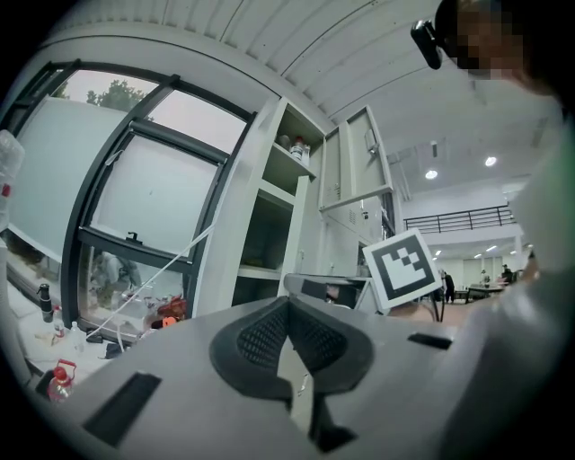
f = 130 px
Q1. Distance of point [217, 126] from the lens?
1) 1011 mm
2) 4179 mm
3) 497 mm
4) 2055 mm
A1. 1) 1011 mm

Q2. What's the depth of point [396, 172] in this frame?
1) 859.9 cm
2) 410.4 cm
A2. 2) 410.4 cm

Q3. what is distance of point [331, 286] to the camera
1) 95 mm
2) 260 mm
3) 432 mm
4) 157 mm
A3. 4) 157 mm

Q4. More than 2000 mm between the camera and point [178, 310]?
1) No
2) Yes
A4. 1) No

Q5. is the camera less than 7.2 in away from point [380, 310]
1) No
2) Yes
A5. 2) Yes

